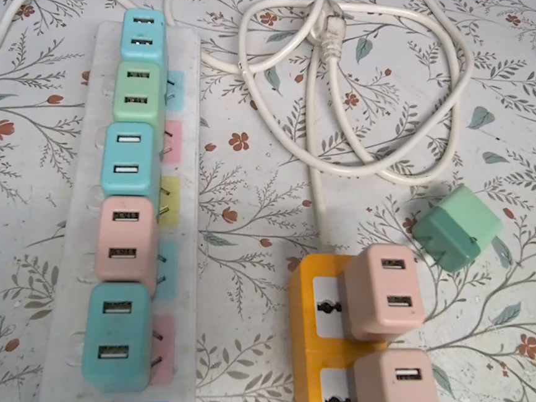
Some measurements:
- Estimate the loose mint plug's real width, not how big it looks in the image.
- 50 mm
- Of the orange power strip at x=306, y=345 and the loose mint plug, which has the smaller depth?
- the orange power strip
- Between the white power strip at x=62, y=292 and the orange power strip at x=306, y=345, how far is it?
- 138 mm
